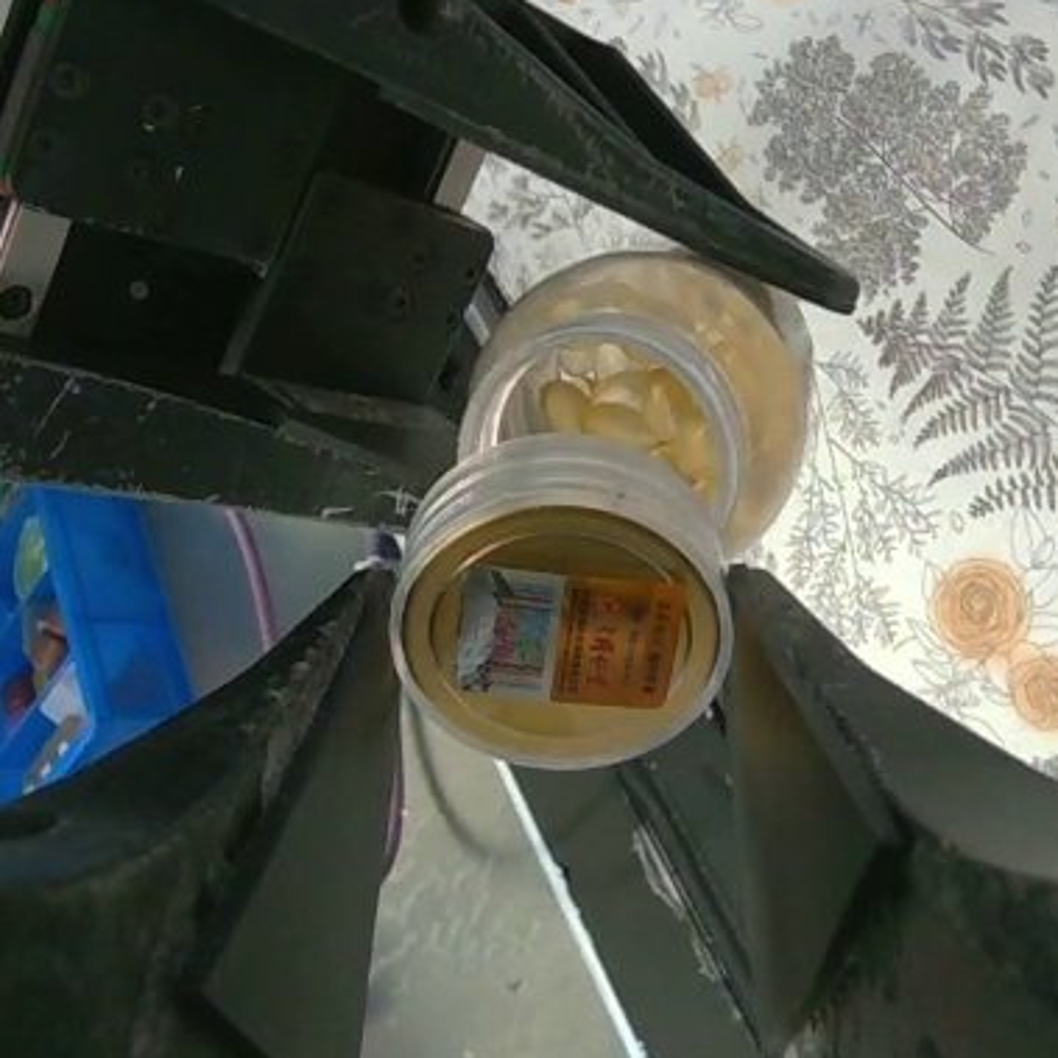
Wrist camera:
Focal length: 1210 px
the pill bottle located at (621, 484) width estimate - 32 mm
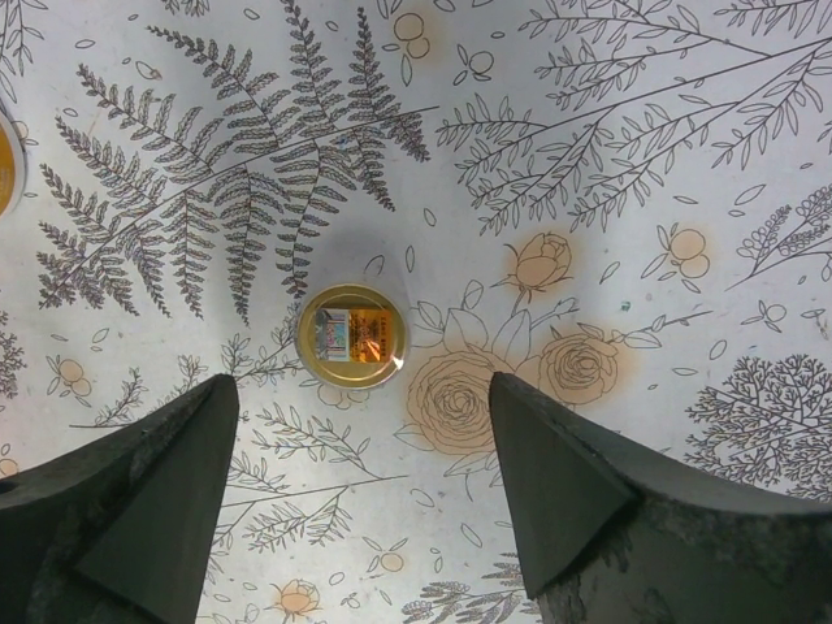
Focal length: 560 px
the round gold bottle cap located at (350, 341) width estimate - 37 mm
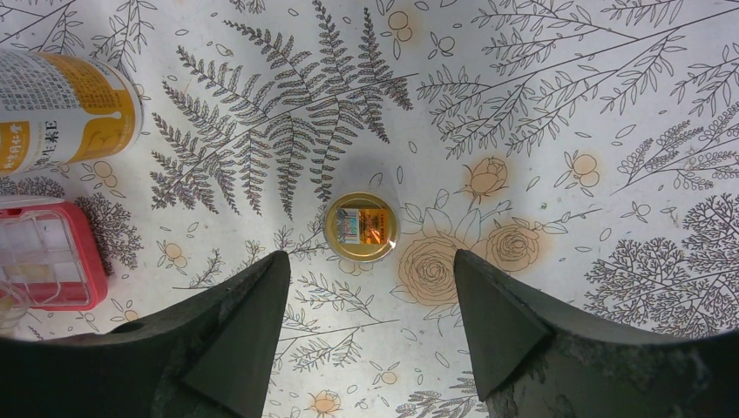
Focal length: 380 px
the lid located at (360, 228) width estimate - 37 mm
